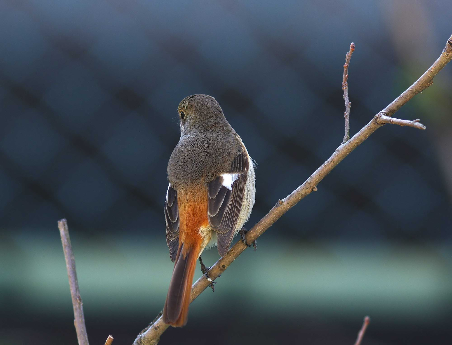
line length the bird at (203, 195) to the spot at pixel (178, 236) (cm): 2.9
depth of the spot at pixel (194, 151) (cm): 49.6
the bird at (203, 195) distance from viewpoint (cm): 47.0
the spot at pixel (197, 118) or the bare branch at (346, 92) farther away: spot at pixel (197, 118)
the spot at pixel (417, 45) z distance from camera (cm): 50.0
